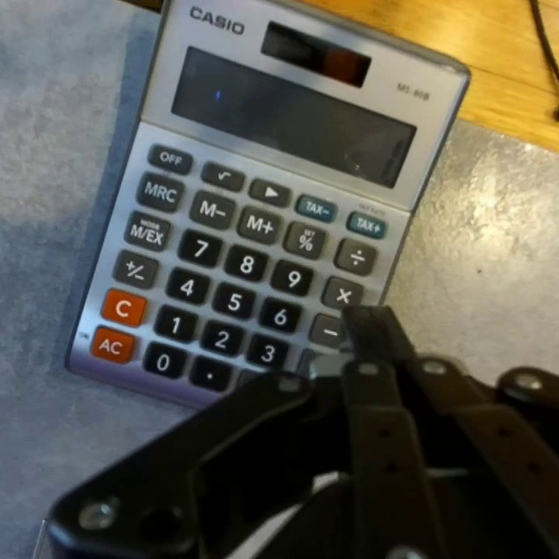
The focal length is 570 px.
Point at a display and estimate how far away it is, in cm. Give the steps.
Position in the image: (248, 103)
Opposite edges: (179, 79), (404, 158)
Span in pixels = √((404 − 179)² + (158 − 79)²) = 238 px
Physical span ≈ 8.2 cm
Depth = focal length × physical span / span in pixels = 570 × 8.2 / 238 = 19.6 cm
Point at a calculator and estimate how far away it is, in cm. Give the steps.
Position in the image: (300, 105)
Opposite edges: (123, 170), (400, 248)
Span in pixels = √((400 − 123)² + (248 − 170)²) = 288 px
Physical span ≈ 10.2 cm
Depth = focal length × physical span / span in pixels = 570 × 10.2 / 288 = 20.2 cm
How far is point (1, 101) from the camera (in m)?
0.21
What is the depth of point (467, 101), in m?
0.22
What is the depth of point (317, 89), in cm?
19.3
